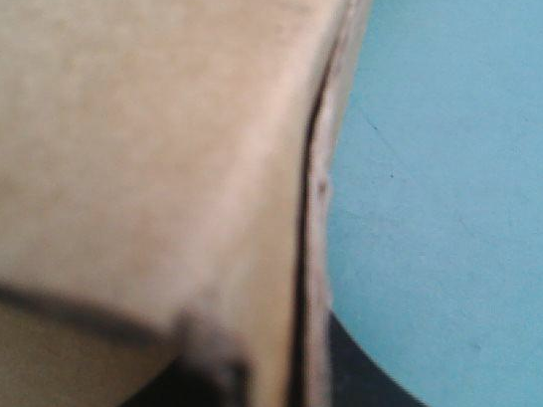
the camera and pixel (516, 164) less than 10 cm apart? nope
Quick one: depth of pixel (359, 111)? 25.6 cm
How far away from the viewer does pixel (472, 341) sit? 23.6 cm
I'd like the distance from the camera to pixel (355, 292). 24.2 cm
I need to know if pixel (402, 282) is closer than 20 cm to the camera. nope
